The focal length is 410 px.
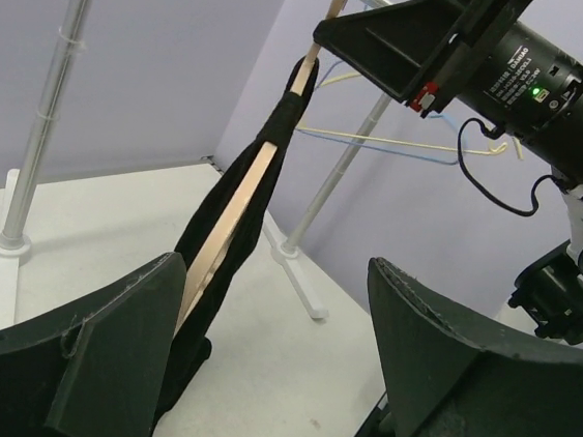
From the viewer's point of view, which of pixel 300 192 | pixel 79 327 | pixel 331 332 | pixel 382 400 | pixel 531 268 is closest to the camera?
pixel 79 327

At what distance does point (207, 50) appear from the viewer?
0.89 meters

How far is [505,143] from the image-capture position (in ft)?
2.51

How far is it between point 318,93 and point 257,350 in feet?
1.95

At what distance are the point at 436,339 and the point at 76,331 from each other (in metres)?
0.07

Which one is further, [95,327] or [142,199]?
[142,199]

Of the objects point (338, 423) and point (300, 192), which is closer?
point (338, 423)

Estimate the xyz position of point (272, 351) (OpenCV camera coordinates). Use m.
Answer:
(-0.033, 0.234, 0.715)

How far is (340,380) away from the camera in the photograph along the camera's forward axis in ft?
2.42

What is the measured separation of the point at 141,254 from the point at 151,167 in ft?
1.12

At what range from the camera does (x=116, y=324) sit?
0.09 metres

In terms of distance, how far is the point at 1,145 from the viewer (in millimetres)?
691

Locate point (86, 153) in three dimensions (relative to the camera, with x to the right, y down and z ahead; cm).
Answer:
(-42.8, -13.5, 84.0)

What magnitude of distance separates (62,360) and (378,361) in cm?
82.8

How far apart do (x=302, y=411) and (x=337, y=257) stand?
1.430ft

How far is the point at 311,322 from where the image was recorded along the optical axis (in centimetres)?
81.9

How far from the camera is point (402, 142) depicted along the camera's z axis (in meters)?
0.88

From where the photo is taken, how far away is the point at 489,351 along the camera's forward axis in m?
0.06

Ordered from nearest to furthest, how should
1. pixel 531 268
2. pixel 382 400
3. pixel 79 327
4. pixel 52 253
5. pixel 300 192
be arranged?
pixel 79 327, pixel 531 268, pixel 52 253, pixel 382 400, pixel 300 192

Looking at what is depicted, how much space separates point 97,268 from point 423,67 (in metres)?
0.61

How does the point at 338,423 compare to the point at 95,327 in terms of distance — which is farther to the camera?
the point at 338,423

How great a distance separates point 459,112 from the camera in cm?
80.6

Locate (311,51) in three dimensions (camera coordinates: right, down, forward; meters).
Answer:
(0.015, -0.126, 0.306)
